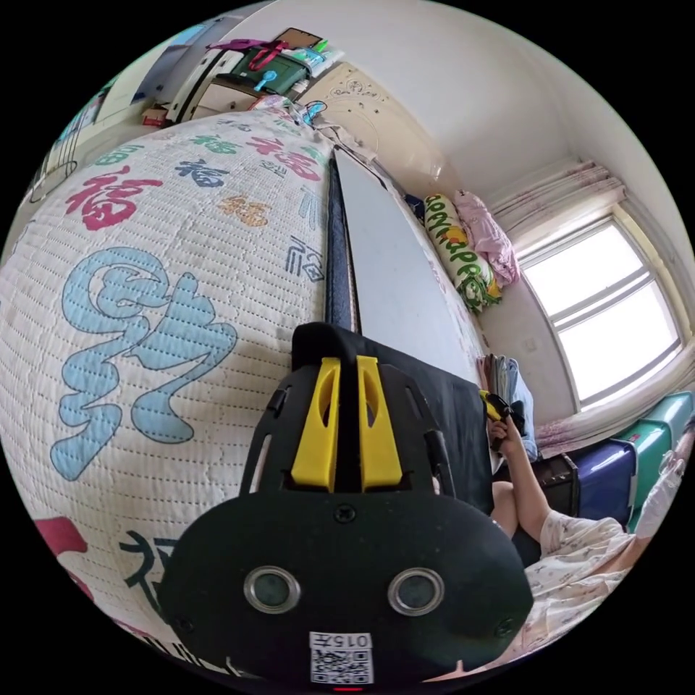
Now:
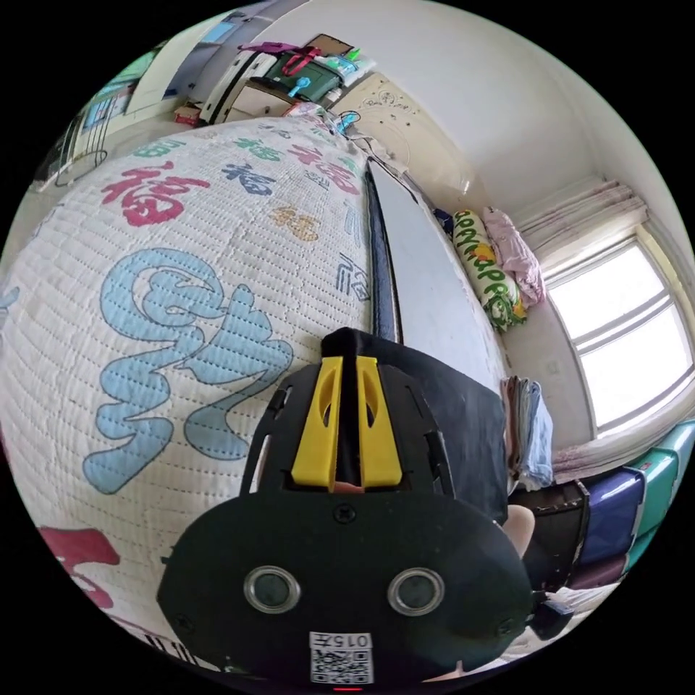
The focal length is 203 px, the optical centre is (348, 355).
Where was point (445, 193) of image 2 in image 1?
[416, 178]
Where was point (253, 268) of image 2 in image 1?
[199, 257]
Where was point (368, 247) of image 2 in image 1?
[324, 230]
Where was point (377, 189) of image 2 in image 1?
[340, 175]
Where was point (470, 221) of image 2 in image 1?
[441, 205]
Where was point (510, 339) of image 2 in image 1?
[486, 319]
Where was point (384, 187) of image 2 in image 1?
[348, 173]
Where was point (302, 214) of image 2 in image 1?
[252, 202]
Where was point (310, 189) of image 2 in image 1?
[265, 177]
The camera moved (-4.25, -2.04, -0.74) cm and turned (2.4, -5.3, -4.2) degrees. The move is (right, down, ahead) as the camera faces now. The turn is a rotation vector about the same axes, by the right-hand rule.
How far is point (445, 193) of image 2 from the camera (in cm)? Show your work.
Match in image 1: (416, 178)
Lens distortion: too large to triangulate
Estimated depth ≈ 207.8 cm
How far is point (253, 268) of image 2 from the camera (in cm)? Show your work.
Match in image 1: (199, 257)
Lens distortion: too large to triangulate
Estimated depth ≈ 23.4 cm
